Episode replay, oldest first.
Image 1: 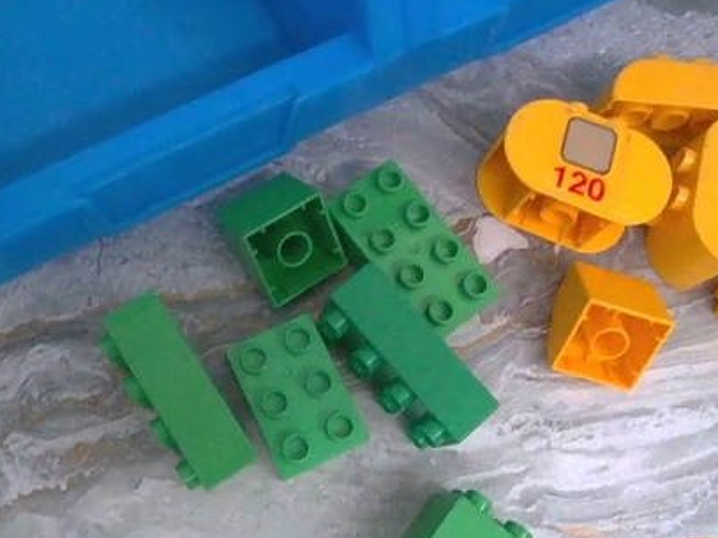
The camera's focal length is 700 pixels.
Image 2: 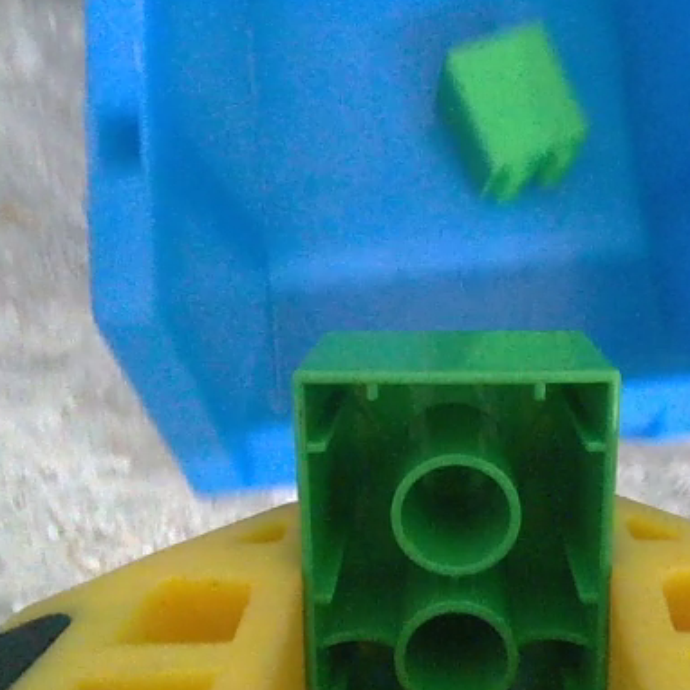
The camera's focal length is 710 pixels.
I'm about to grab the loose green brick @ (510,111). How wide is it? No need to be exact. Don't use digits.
Four centimetres.

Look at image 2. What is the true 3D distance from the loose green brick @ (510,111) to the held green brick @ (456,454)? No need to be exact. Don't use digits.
Fifteen centimetres.

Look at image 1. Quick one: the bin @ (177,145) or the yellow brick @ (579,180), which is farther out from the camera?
The yellow brick.

